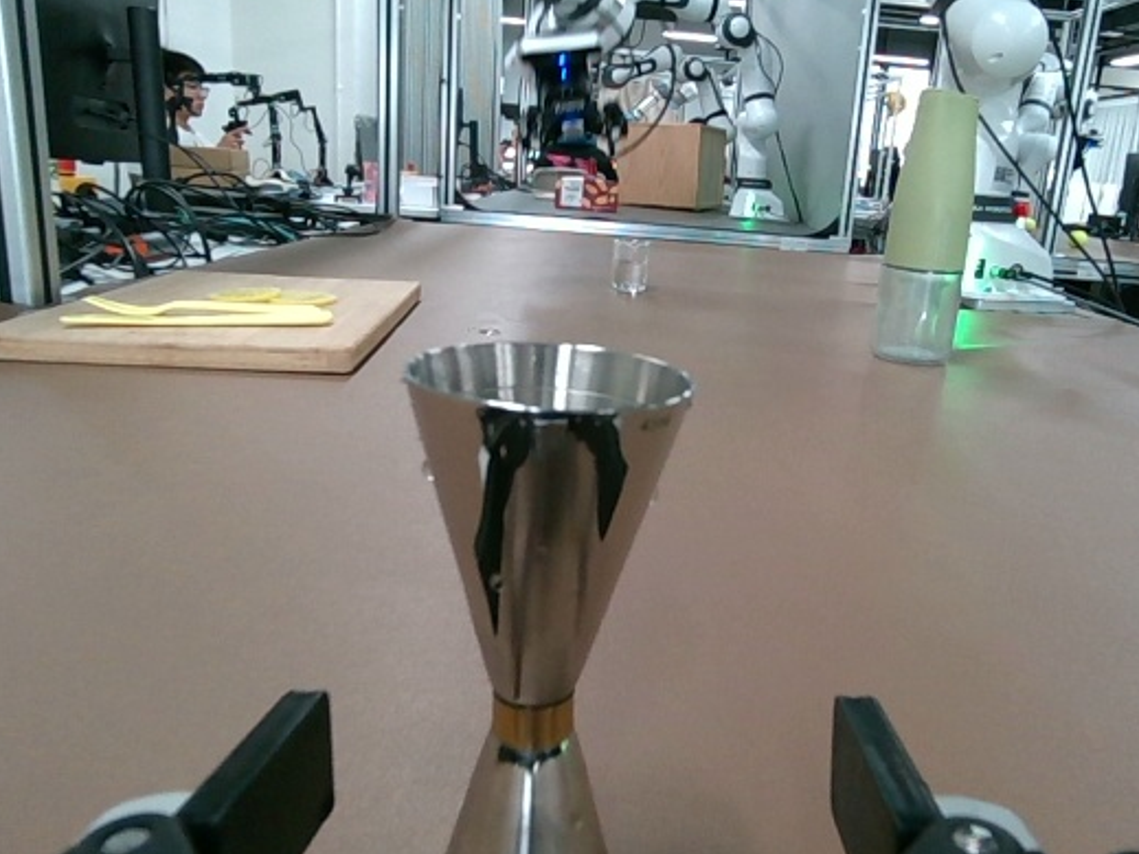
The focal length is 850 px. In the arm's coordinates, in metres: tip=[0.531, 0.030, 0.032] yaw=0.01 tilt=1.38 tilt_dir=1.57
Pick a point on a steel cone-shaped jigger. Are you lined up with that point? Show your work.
Steel cone-shaped jigger: pixel (547, 435)
Going straight down, the gripper lands at: (583, 766)
Offset right in the image ~ -0.006 m
Offset up in the image ~ -0.024 m, ignoring height (the point only appears above the landing spot because of the viewpoint)
Image right, in the arm's axes = (cos(yaw), sin(yaw)) = (cos(0.01), sin(0.01)) = (1.000, 0.010)
Image up, in the arm's axes = (-sin(yaw), cos(yaw)) = (-0.010, 1.000)
Move = offset right * image right + offset up * image up = -0.006 * (1.000, 0.010) + (-0.024) * (-0.010, 1.000) = (-0.006, -0.024) m
Target = tip + move = (0.531, 0.030) + (-0.006, -0.024) = (0.525, 0.006) m
Length of the move = sqrt((-0.006)**2 + (-0.024)**2) = 0.025 m
Lined up (within 0.02 m)? 0.025 >= 0.02, so no
